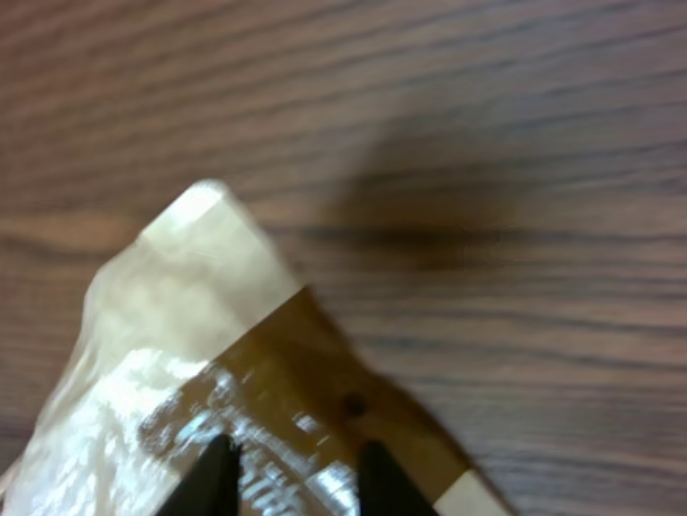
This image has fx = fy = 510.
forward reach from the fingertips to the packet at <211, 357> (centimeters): 5.2
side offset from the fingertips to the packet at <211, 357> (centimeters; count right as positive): -2.9
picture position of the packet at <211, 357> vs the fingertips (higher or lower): higher
